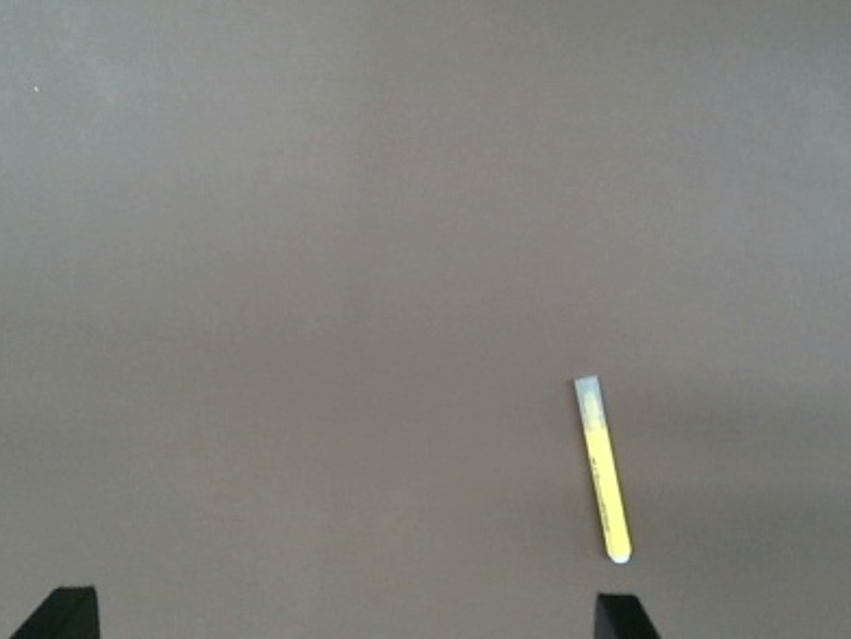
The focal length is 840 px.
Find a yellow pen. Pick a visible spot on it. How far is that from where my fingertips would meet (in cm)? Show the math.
Where the fingertips would meet: pixel (356, 611), depth ≈ 16.4 cm
Yellow pen: pixel (602, 474), depth ≈ 57.9 cm
Forward = object depth - fingertip depth = 57.9 - 16.4 = 41.5 cm
Right of the fingertips ≈ 14.2 cm
Down from the fingertips ≈ 5.7 cm
Straight-line distance = √(forward² + right² + down²) = √(41.5² + 14.2² + 5.7²) = 44.2 cm
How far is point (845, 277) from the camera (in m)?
0.566
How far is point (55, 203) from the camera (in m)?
0.562
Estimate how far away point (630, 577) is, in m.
0.589
